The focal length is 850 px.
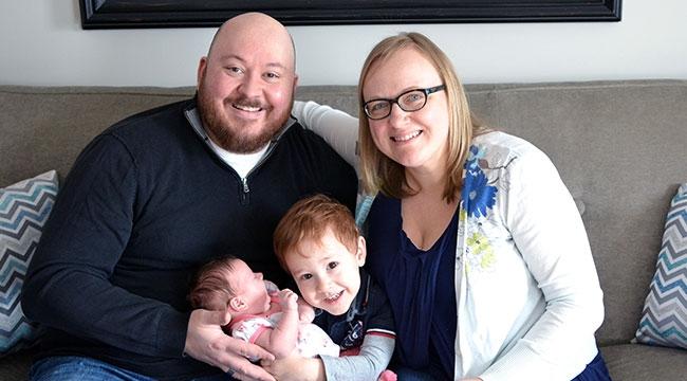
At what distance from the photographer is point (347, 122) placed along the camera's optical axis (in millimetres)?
2238

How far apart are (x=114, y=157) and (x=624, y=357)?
4.37ft

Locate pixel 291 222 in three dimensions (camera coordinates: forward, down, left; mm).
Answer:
(1941, 73, 119)

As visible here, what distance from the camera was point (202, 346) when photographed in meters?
1.87

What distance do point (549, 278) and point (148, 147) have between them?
0.98 metres

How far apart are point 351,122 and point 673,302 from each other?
3.03 feet

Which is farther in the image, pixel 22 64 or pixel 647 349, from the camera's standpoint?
pixel 22 64

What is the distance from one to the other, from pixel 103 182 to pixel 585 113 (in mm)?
1275

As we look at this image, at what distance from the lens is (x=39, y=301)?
188 centimetres

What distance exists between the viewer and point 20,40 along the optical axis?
266cm

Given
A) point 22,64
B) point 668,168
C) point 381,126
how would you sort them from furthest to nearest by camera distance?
1. point 22,64
2. point 668,168
3. point 381,126

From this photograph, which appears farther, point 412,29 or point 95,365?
point 412,29

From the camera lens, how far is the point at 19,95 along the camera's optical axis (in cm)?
244

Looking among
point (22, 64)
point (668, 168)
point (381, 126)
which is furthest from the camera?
point (22, 64)

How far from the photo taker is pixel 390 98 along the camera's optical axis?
72.9 inches

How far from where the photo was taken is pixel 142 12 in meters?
2.56

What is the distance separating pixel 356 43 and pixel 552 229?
3.47 ft

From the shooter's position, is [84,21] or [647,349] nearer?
[647,349]

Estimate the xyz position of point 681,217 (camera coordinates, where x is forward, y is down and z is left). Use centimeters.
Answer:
(215, 7, -85)

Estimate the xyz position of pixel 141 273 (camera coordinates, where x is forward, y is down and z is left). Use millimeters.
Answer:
(2045, 199, 486)

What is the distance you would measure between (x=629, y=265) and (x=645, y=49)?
78 cm

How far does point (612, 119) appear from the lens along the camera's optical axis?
7.57ft

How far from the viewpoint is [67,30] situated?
2.63 meters
